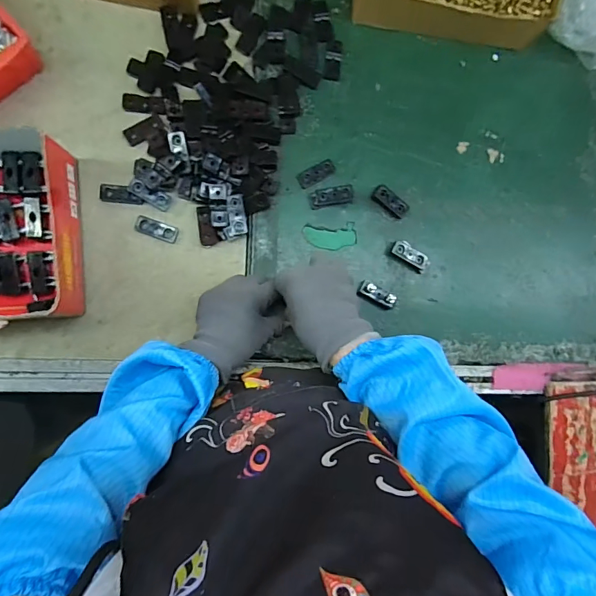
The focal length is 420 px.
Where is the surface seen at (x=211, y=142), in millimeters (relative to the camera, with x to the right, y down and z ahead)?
(-106, -193, 533)

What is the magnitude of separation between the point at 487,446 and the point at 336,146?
1.337 feet

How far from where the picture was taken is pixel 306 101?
1.825 ft

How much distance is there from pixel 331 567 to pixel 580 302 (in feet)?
1.883

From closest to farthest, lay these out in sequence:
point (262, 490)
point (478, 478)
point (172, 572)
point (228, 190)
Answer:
point (172, 572)
point (262, 490)
point (478, 478)
point (228, 190)

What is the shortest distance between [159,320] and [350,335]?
263mm

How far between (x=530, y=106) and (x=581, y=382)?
40.5cm

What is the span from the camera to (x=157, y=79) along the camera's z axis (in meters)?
0.547

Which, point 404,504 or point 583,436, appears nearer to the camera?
point 404,504

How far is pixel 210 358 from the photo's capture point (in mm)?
457

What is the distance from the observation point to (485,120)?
0.586 metres

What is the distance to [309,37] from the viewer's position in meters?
0.559

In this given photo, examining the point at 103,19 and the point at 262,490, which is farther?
the point at 103,19

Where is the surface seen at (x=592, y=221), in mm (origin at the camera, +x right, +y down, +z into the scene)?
(433, -113, 596)

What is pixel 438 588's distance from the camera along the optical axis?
192mm

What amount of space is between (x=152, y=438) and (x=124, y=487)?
0.045 m

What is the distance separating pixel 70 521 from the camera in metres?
0.297

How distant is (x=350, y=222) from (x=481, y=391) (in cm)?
30.7

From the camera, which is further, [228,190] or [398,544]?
[228,190]

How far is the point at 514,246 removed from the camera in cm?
59.1

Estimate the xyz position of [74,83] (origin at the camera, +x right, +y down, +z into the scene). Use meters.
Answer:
(-0.279, -0.268, 0.547)

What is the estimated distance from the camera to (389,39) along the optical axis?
57.0 cm

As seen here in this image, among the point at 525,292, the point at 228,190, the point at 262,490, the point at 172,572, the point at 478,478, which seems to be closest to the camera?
the point at 172,572
